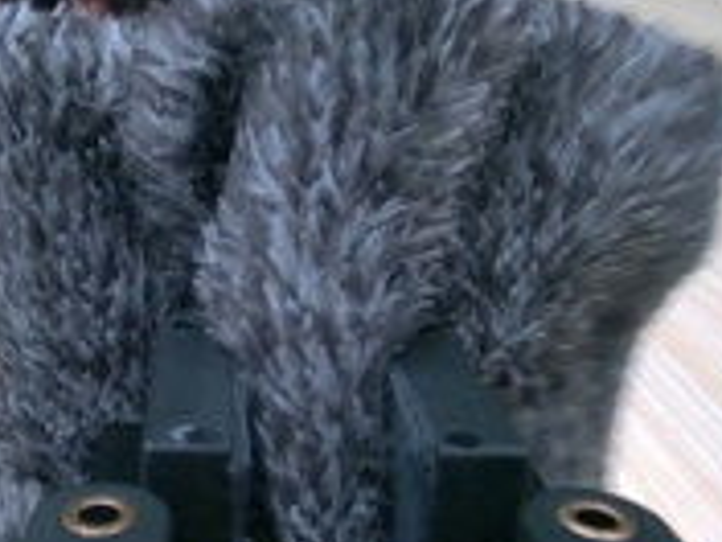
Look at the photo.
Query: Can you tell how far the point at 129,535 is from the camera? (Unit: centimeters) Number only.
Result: 6.3
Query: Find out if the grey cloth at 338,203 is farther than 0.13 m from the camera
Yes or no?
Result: No.
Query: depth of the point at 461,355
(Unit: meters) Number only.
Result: 0.088
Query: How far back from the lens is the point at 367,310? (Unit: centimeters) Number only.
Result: 8.4
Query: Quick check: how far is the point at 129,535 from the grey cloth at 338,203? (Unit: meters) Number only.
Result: 0.035
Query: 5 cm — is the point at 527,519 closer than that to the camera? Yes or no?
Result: No.
